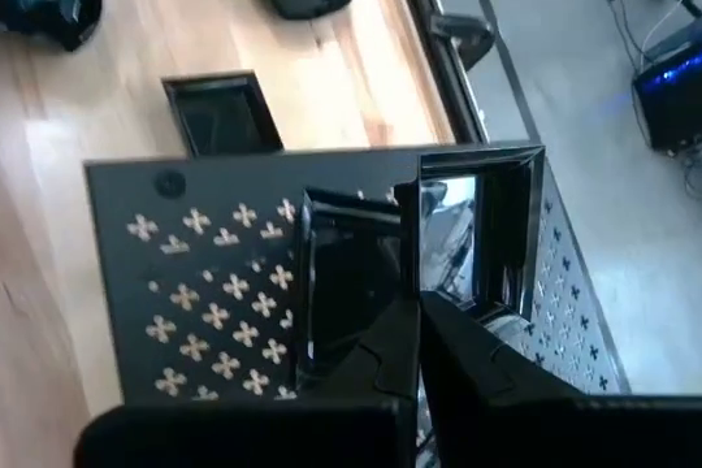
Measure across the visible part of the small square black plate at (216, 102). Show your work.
Actual size ≈ 6.0 cm
Opposite edges: (175, 118), (269, 111)
Size in pixels = √((269 - 175)² + (118 - 111)²) = 94 px
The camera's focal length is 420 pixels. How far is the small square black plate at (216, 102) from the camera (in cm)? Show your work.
Depth = focal length · actual size / size in pixels = 420 · 6.0 / 94 = 26.8 cm
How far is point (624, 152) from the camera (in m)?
2.171
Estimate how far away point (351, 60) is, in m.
0.361
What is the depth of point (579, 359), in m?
0.208
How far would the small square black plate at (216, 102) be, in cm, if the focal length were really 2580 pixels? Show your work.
Depth = focal length · actual size / size in pixels = 2580 · 6.0 / 94 = 164.7 cm
